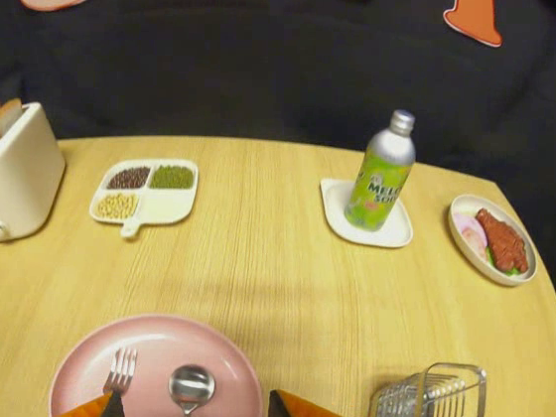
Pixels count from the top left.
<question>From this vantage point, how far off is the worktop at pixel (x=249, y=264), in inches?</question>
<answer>15.5</answer>
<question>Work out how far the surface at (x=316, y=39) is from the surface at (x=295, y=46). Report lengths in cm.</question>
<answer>4.2</answer>
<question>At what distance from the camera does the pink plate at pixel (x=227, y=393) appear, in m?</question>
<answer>0.251</answer>
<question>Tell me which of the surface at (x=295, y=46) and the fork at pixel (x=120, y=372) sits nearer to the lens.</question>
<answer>fork at pixel (x=120, y=372)</answer>
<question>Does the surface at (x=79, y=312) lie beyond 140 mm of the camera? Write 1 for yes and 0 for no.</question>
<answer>1</answer>
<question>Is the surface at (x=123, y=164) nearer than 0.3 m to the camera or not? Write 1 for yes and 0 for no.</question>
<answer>0</answer>
